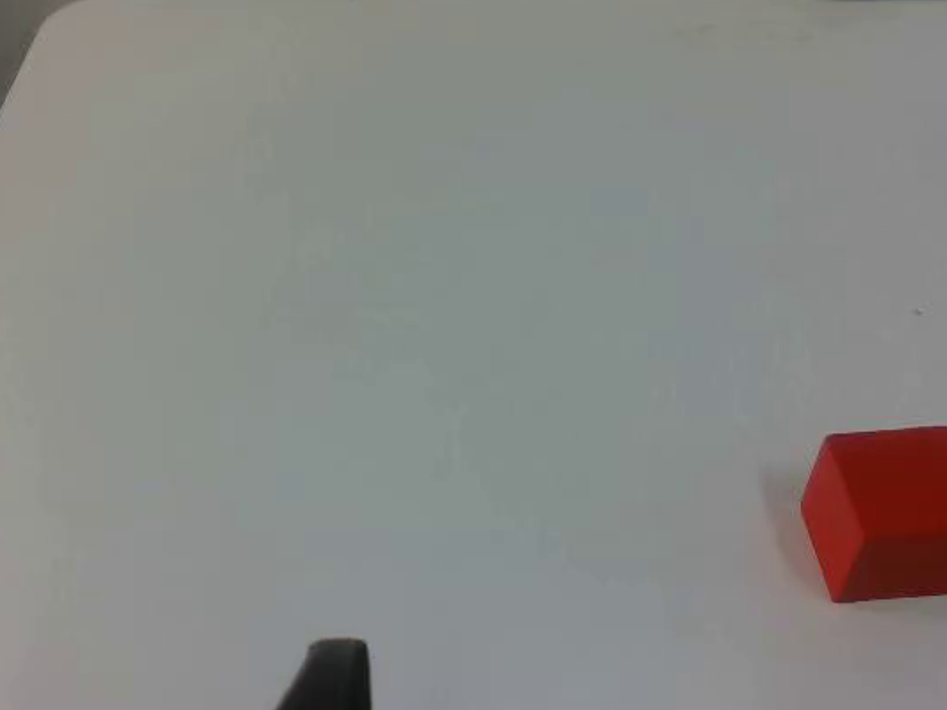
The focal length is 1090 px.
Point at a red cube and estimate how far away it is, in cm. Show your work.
Position in the image: (883, 489)
Edge pixels: (878, 433), (890, 596)
Span in the image = √((890 - 878)² + (596 - 433)²) = 163 px
Actual span ≈ 6.5 cm
Depth = focal length × actual span / span in the image = 1090 × 6.5 / 163 = 43.5 cm
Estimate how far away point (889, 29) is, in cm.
70.6
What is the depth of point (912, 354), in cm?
52.8
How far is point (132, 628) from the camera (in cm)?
45.5
